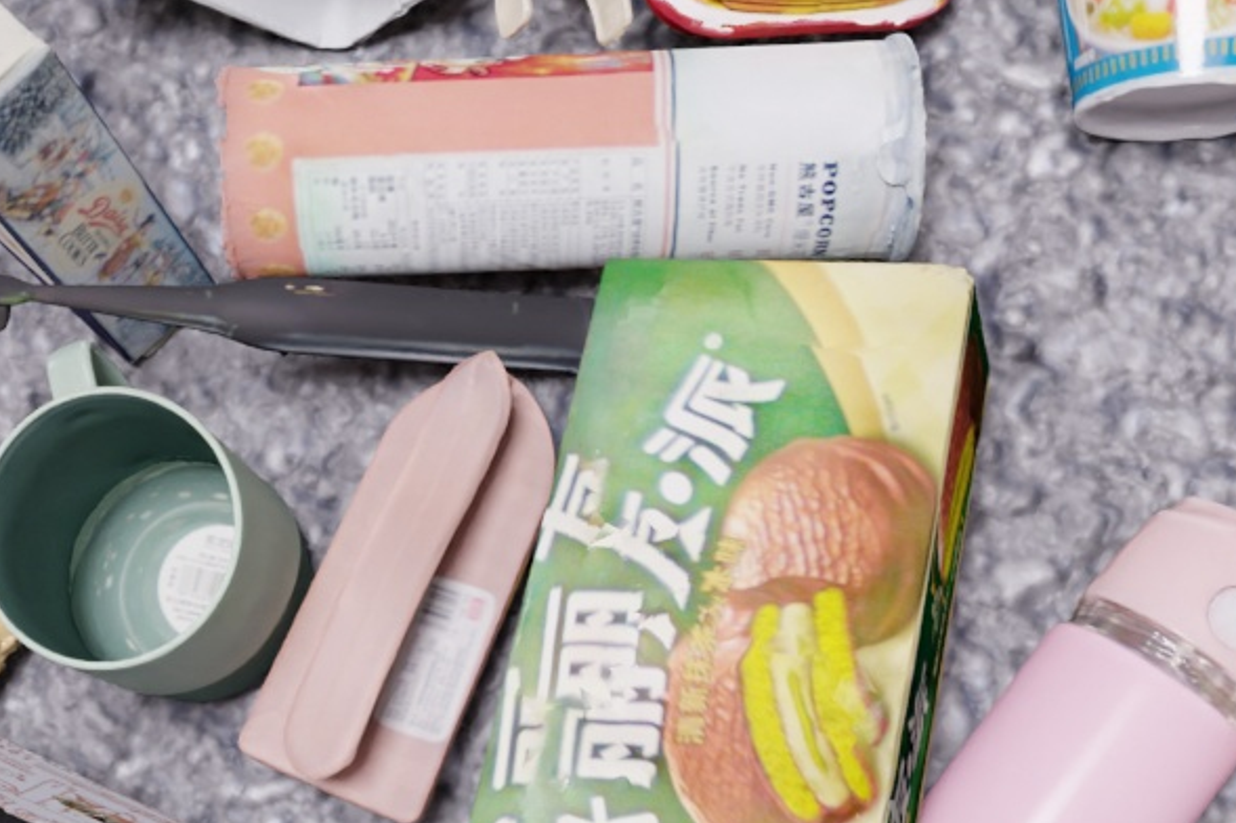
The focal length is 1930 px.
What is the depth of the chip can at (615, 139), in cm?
61.0
